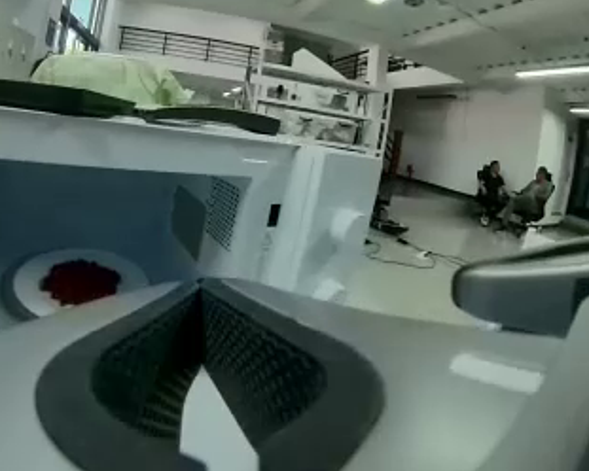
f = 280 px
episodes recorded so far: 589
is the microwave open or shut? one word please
open
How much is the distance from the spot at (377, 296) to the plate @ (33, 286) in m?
2.25
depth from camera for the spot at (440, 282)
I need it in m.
2.65
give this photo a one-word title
microwave
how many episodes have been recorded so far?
589 episodes have been recorded so far.
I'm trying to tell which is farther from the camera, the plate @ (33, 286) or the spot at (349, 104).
spot at (349, 104)
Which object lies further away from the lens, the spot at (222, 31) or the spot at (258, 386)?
spot at (222, 31)
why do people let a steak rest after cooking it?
resting lets the juices settle so the meat stays moist when it's cut.
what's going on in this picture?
a gripper is in front of a white microwave with a plate of something red inside, while two people sit in chairs across the room.
